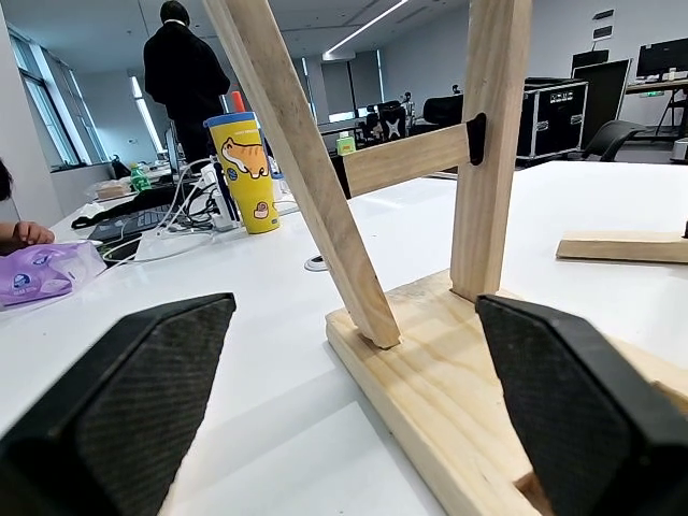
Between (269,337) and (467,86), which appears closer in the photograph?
(467,86)

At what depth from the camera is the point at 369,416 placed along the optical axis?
0.195m

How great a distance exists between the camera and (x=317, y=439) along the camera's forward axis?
7.38 inches

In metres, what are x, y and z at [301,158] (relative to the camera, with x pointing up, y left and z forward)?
(0.060, 0.024, 0.159)

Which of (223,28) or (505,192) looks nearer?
(223,28)

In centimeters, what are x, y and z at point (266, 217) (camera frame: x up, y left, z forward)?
(12.5, 16.7, 64.0)

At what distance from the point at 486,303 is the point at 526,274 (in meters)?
0.262

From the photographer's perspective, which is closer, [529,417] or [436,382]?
[529,417]

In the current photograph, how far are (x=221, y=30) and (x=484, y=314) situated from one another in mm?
166

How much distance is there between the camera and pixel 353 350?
0.217 m

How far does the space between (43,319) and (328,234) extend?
1.547ft

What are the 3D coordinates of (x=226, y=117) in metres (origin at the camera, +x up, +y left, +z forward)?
(0.280, 0.213, 0.560)

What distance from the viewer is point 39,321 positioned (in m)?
0.422

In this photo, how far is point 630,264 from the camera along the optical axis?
296 millimetres

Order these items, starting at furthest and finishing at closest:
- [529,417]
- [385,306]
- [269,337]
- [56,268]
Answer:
[56,268] → [269,337] → [385,306] → [529,417]

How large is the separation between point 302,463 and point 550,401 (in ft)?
0.487

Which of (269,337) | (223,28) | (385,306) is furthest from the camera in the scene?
(269,337)

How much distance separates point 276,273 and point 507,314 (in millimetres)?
376

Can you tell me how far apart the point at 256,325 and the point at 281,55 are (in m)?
0.231

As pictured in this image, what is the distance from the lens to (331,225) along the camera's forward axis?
17.4cm

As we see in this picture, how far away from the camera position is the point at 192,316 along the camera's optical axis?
75mm

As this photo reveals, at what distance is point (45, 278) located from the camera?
501 mm

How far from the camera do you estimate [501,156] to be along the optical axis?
21.1 cm
